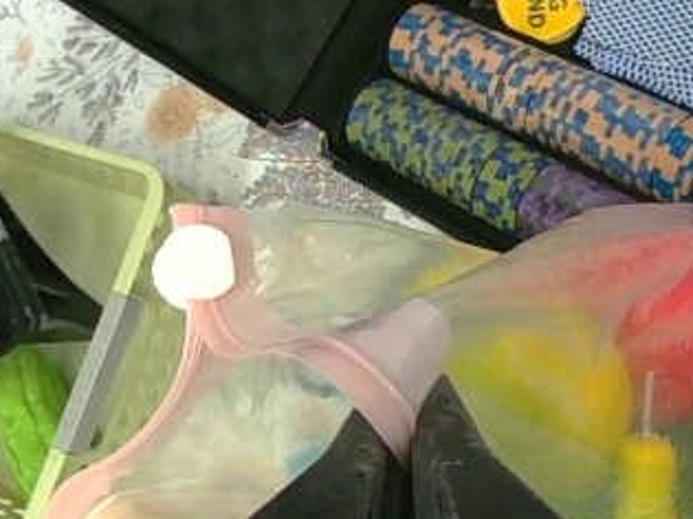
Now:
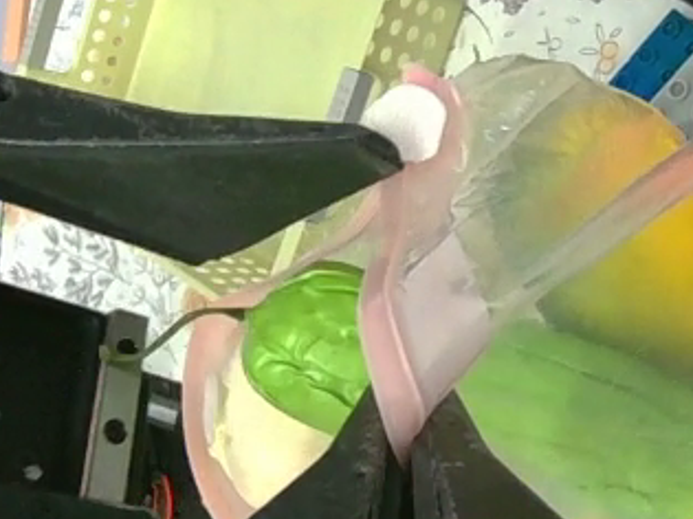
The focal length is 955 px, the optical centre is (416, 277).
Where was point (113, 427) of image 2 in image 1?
out of view
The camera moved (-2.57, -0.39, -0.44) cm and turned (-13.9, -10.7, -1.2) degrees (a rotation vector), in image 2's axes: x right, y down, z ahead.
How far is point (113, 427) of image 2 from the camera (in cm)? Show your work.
Match in image 1: out of view, so can't triangulate
Estimated depth ≈ 22.2 cm
